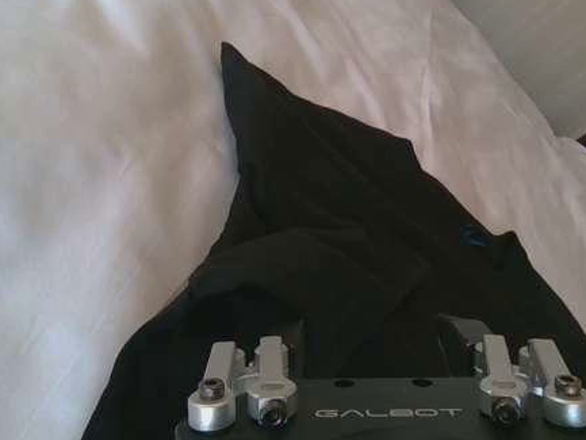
distance camera to the T-shirt @ (355,243)	0.323 meters
depth of the point at (16,33)	0.254 meters
the point at (14,7) z distance from camera	0.273 meters
farthest of the point at (445,276) and the point at (180,335)	the point at (445,276)
